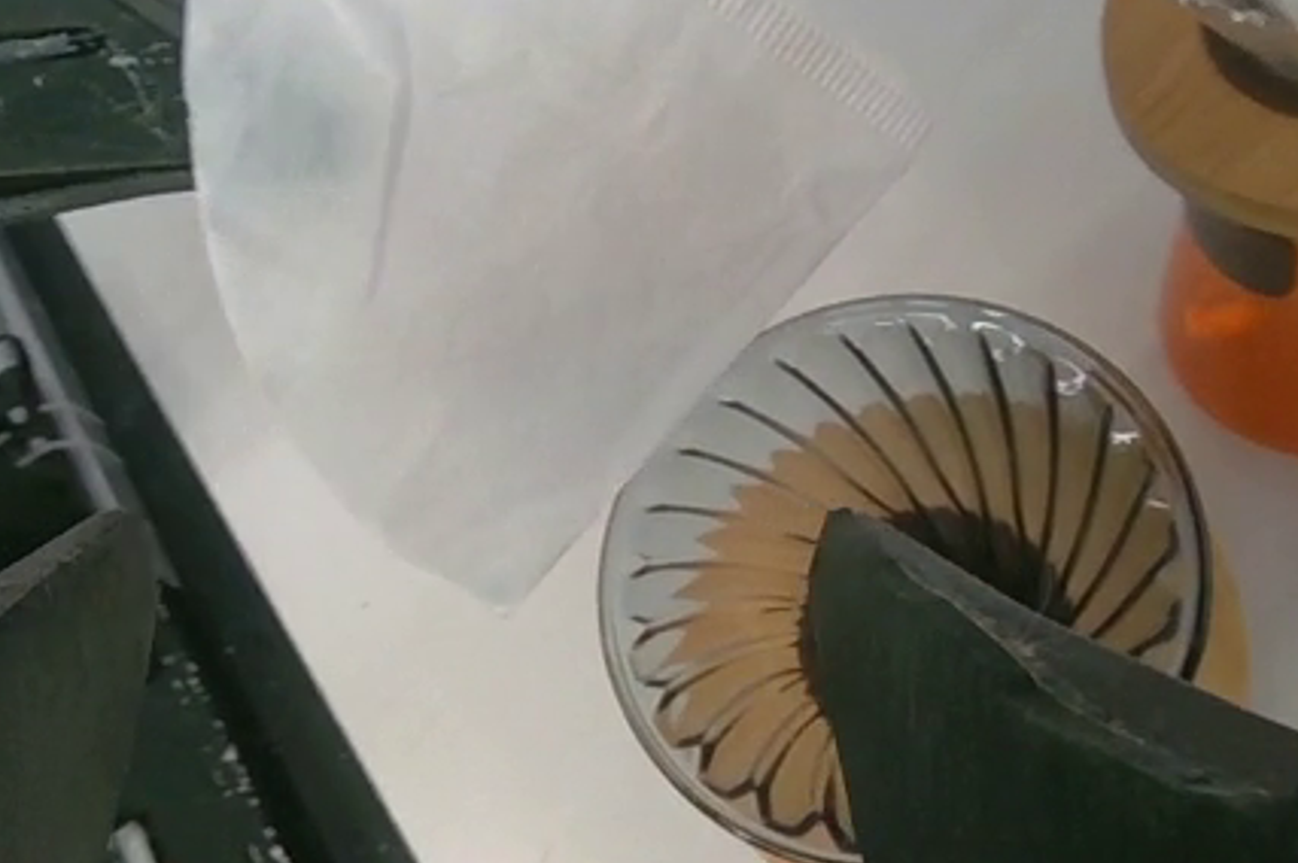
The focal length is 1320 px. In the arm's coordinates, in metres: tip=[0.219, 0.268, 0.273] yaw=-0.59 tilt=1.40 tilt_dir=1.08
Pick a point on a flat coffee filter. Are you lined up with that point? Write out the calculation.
Flat coffee filter: at (506, 205)
Going straight down, the gripper lands at: (966, 848)
Error right in the image: about -0.005 m
Error up in the image: about 0.057 m
Image right, in the arm's axes = (cos(yaw), sin(yaw)) = (cos(-0.59), sin(-0.59)) = (0.831, -0.556)
Image up, in the arm's axes = (-sin(yaw), cos(yaw)) = (0.556, 0.831)
Move = error right * image right + error up * image up = -0.005 * (0.831, -0.556) + 0.057 * (0.556, 0.831) = (0.028, 0.050) m
New position = tip + move = (0.219, 0.268) + (0.028, 0.050) = (0.247, 0.318) m
Length of the move = sqrt(0.028^2 + 0.050^2) = 0.057 m
Lined up (within 0.02 m)? 0.057 >= 0.02, so no
